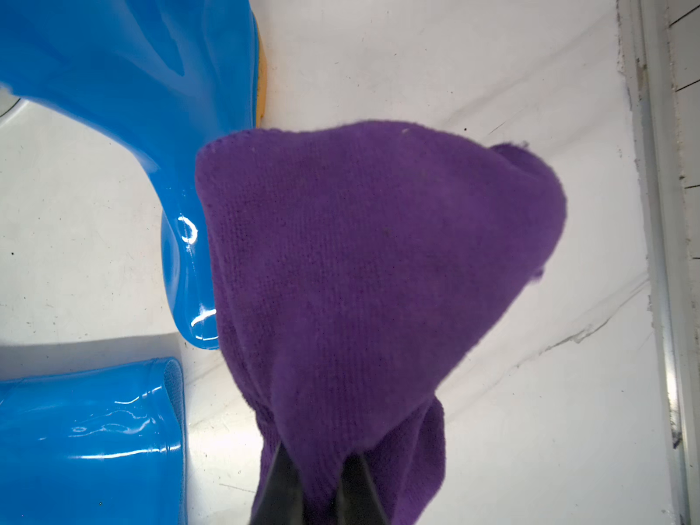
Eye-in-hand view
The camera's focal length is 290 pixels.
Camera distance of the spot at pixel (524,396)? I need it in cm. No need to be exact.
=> Around 25 cm.
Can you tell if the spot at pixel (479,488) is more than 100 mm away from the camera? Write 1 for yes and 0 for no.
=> 1
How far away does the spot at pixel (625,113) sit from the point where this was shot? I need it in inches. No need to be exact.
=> 10 in or so.
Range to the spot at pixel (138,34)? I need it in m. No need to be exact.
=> About 0.11 m from the camera.
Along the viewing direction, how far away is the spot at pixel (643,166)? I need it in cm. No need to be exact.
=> Its depth is about 26 cm.
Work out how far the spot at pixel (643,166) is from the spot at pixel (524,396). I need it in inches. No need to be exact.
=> approx 8 in
